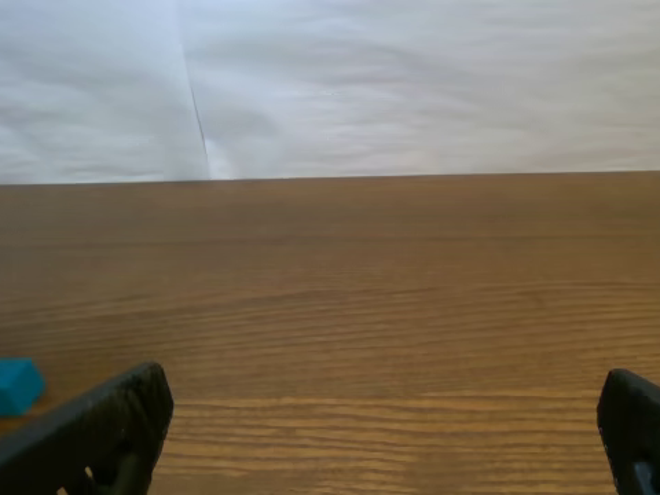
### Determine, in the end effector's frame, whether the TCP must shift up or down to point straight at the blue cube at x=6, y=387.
Move down.

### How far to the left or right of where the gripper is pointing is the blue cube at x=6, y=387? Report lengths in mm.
Something like 248 mm to the left.

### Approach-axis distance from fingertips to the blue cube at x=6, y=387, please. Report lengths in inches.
5.4 in along the approach axis.

